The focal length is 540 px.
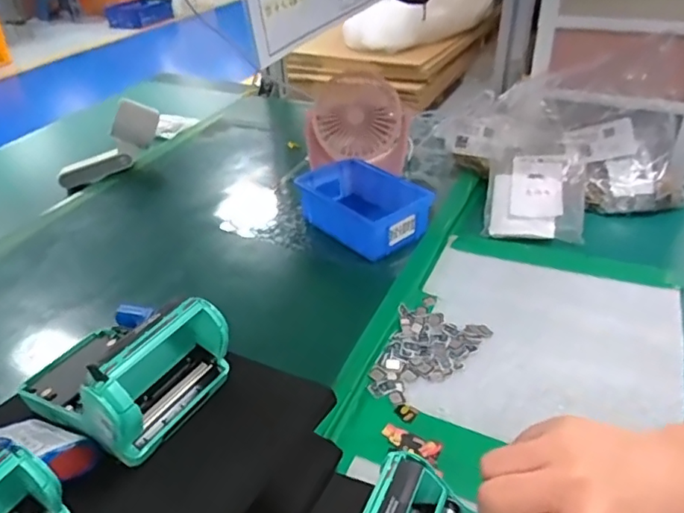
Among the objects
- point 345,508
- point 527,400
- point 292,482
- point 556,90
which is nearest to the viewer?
point 292,482

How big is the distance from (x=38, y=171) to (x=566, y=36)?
2424mm

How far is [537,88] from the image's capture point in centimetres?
73.3

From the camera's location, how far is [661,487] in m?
0.277

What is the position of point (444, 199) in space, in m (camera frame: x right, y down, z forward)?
(0.136, -0.076, 0.726)

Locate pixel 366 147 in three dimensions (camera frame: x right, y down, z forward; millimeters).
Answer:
(32, -141, 698)

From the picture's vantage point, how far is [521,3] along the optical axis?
2.693ft

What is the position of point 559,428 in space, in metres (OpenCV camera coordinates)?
(0.121, 0.096, 0.305)

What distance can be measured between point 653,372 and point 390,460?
0.269m

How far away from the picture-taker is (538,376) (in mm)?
469

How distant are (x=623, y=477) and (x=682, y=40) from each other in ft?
1.911

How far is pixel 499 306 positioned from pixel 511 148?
27.7 centimetres

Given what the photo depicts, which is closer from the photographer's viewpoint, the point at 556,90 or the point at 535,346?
the point at 535,346

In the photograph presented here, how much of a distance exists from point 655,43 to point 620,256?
0.888ft

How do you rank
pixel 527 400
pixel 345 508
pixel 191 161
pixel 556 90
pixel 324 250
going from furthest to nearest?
pixel 191 161
pixel 556 90
pixel 324 250
pixel 527 400
pixel 345 508

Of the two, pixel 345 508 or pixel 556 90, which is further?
pixel 556 90

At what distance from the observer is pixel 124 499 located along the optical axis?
0.909ft

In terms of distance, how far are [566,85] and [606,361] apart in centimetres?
40.8

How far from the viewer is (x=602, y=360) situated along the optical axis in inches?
18.84

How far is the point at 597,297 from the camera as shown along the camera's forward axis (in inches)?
21.36

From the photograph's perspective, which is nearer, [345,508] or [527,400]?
[345,508]

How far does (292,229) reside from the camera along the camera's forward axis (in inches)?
25.75

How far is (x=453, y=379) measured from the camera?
18.32 inches
